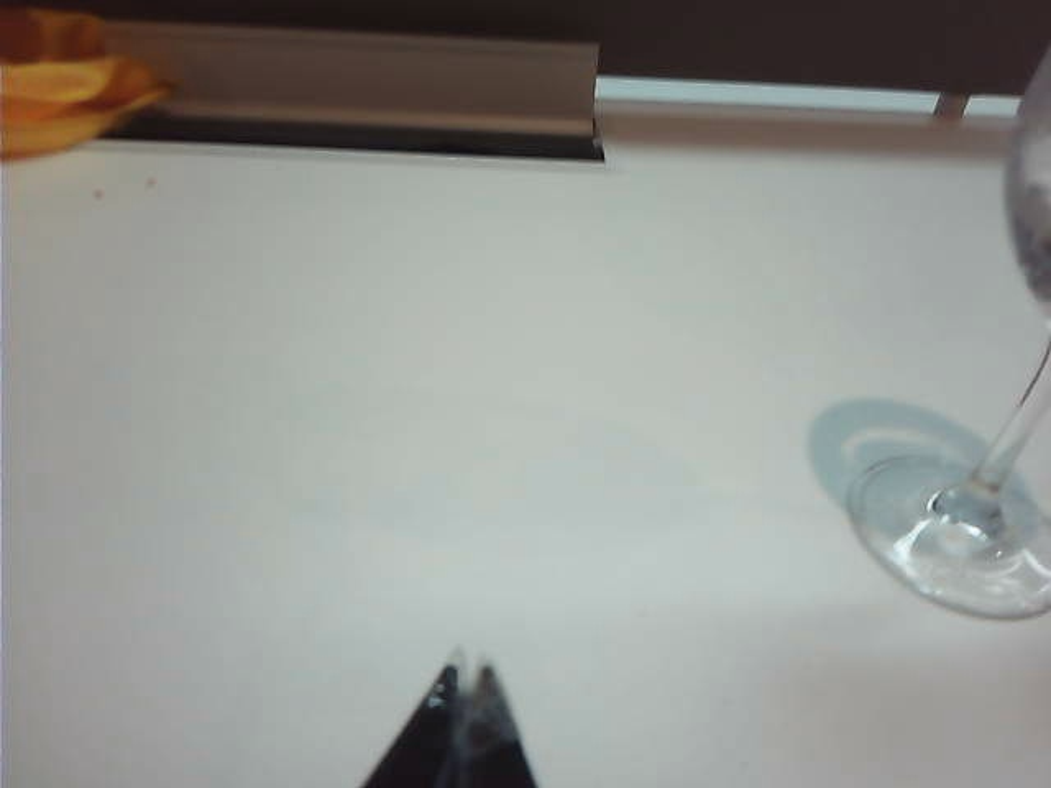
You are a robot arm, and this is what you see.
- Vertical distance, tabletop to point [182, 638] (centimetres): 0.0
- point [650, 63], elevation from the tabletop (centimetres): 3.5
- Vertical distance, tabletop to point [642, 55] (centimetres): 4.1
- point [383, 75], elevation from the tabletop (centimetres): 2.6
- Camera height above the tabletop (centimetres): 20.0
